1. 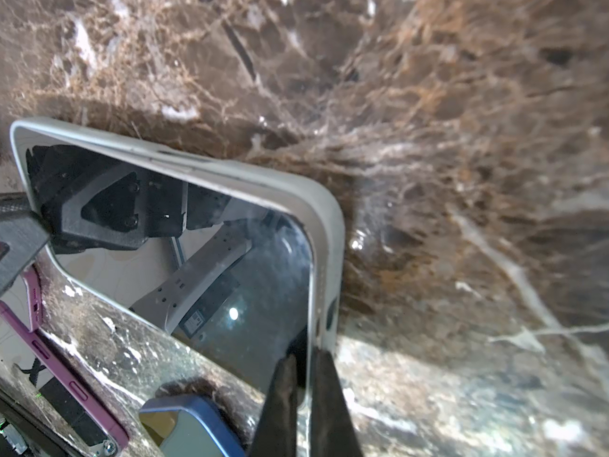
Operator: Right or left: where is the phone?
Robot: left
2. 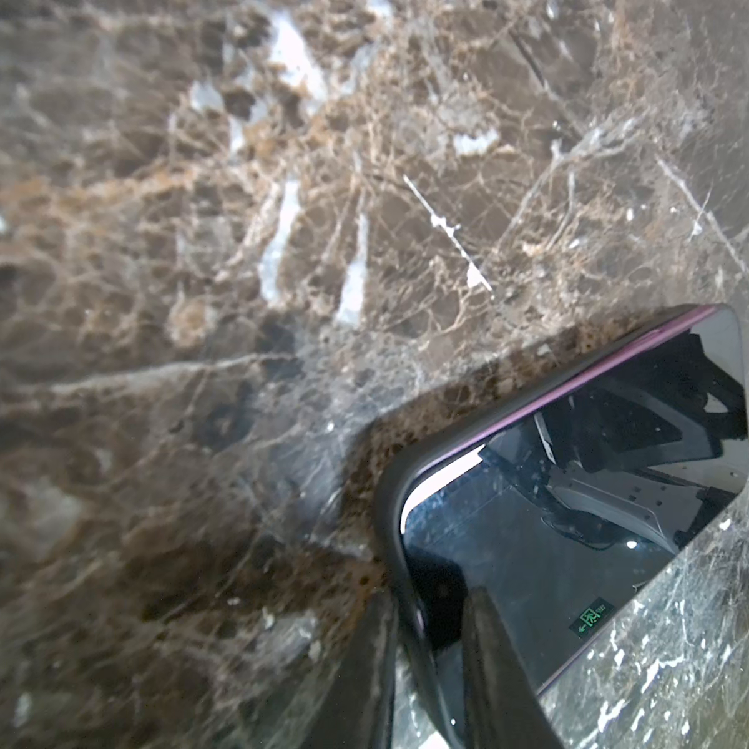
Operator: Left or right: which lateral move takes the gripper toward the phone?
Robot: right
